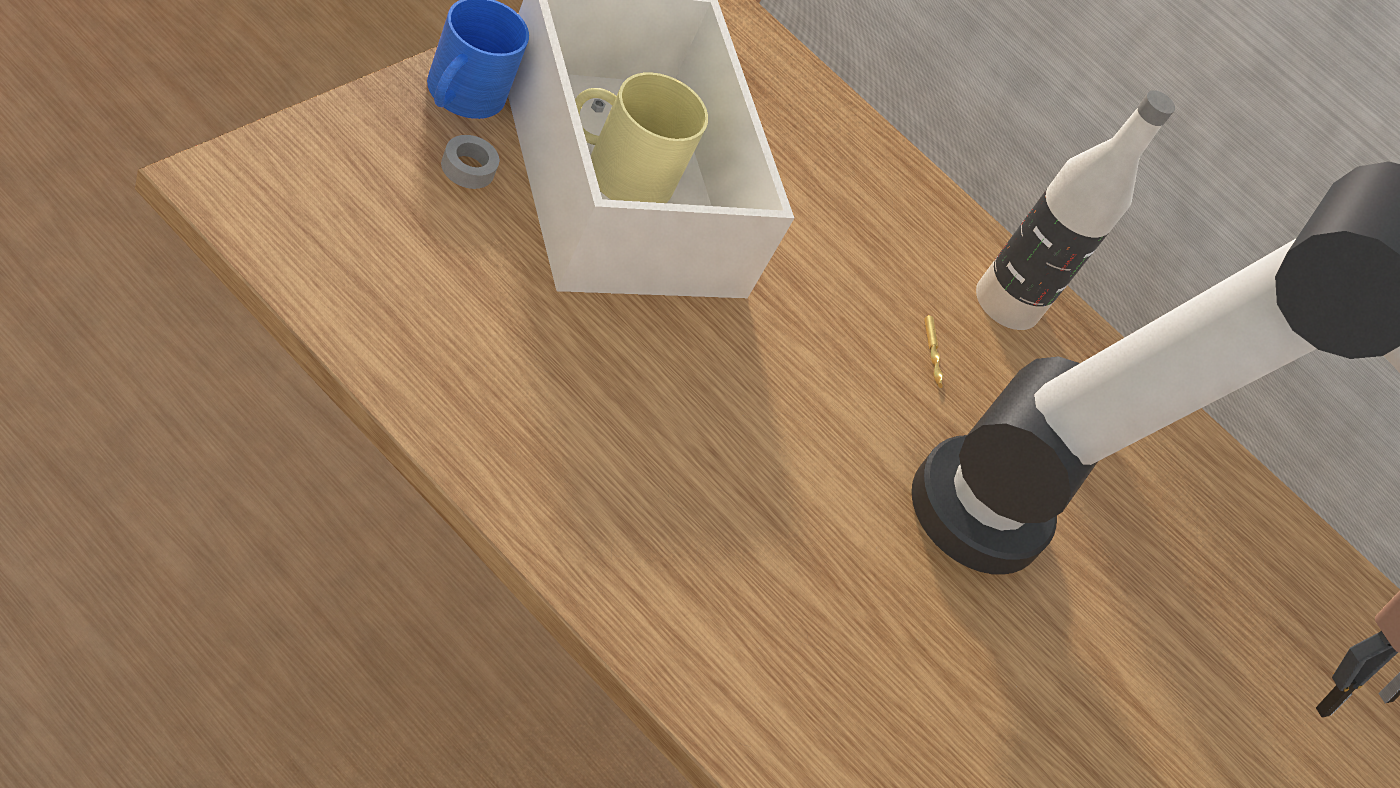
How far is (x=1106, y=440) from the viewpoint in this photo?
4.831 feet

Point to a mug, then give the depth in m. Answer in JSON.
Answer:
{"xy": [640, 151], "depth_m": 1.670}

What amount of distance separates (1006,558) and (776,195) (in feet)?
1.313

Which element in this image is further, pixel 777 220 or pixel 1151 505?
pixel 1151 505

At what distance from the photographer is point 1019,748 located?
1503mm

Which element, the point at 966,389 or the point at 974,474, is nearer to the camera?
the point at 974,474

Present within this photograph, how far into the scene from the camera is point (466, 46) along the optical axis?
1661mm

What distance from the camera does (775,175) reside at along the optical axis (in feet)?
5.422

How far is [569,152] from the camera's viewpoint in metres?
1.602

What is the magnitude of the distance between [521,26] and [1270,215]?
0.901m

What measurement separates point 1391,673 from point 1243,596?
168mm

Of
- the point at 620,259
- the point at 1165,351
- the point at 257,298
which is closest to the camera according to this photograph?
the point at 1165,351

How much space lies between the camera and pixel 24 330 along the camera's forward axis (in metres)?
2.287

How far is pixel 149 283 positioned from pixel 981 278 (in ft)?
3.935

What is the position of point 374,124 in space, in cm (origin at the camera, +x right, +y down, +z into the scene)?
(-31.4, -26.0, 167.5)

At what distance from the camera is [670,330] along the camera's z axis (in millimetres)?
1652

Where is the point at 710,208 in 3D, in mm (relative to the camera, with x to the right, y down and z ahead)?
(10, -170, 1593)

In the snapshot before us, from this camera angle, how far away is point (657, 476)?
154.1 cm
